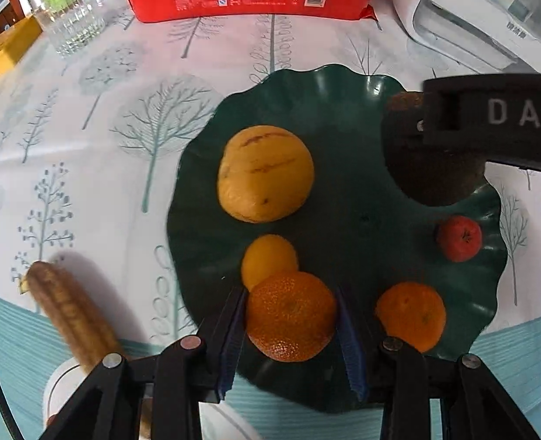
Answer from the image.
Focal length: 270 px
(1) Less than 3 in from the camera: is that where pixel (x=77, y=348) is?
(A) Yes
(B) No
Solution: (B) No
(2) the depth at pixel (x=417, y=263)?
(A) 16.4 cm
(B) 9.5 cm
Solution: (A) 16.4 cm
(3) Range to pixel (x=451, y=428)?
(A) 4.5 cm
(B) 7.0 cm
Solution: (A) 4.5 cm
